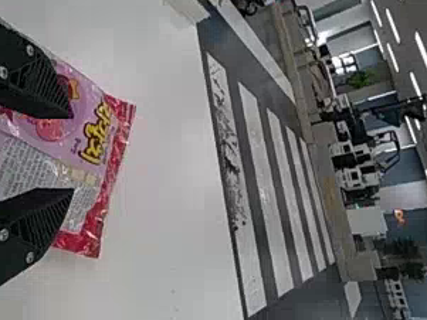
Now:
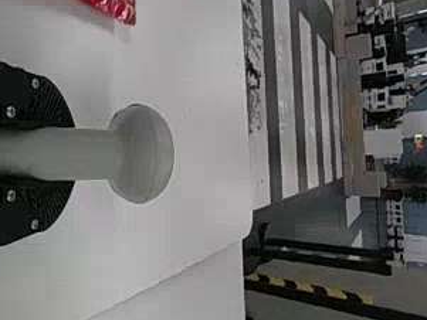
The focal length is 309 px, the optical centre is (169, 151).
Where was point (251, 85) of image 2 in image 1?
[231, 182]
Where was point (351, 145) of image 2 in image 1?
[336, 225]
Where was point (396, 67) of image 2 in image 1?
[361, 147]
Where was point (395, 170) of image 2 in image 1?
[384, 246]
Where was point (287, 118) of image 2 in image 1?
[270, 209]
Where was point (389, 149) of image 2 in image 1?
[373, 228]
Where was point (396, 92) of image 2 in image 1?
[367, 170]
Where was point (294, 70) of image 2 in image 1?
[270, 160]
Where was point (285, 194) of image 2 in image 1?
[280, 291]
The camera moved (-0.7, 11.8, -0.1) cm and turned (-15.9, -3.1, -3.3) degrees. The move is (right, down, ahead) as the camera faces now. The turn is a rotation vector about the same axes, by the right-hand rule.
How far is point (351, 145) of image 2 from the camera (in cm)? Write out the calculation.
Match in image 1: (336, 225)
Lens distortion: small
Corrected for the turn = (336, 225) rotated by (15.9, 3.1, 3.3) degrees = (350, 149)
Shift in y = 149 - 145 = 4 px, too small to triangulate
Depth ≈ 608.1 cm
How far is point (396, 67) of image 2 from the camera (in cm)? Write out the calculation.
Match in image 1: (361, 147)
Lens distortion: small
Corrected for the turn = (361, 147) rotated by (15.9, 3.1, 3.3) degrees = (396, 70)
Shift in y = 70 - 67 = 3 px, too small to triangulate
Depth ≈ 812.2 cm
